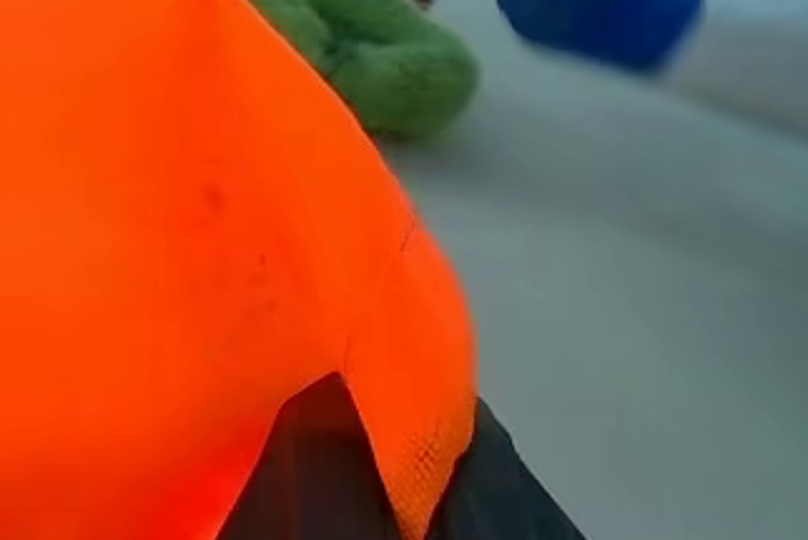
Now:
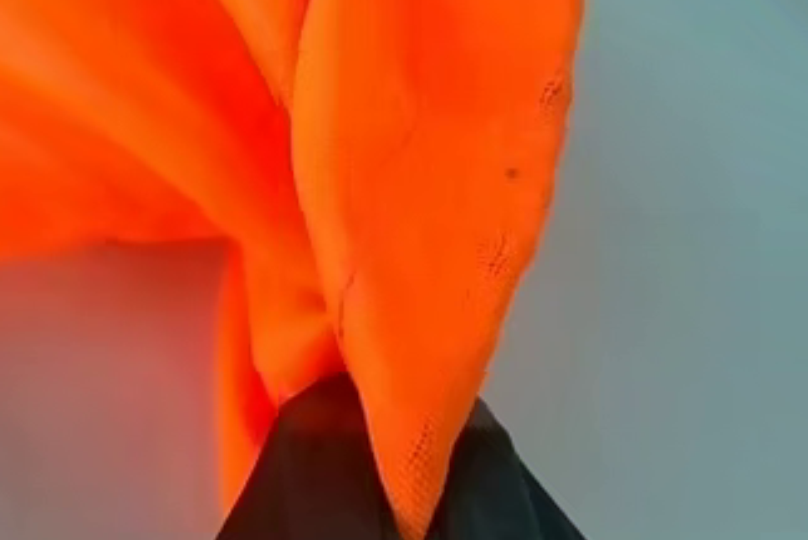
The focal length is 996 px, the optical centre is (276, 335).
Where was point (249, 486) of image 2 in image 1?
on the gripper
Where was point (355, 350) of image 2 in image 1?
moved
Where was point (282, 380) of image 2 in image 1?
moved
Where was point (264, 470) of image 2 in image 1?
on the gripper
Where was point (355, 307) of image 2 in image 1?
moved
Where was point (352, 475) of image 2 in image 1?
on the gripper
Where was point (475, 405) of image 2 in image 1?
on the gripper
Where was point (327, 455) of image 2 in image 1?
on the gripper
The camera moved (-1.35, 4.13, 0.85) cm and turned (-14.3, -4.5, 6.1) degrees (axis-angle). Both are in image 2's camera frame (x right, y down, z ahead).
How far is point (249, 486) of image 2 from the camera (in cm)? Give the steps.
Same point in image 1: it moves with the camera, so can't triangulate
Depth ~ 7.1 cm
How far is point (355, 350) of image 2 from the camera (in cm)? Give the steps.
Same point in image 1: it moved, so can't triangulate
Depth ~ 7.5 cm
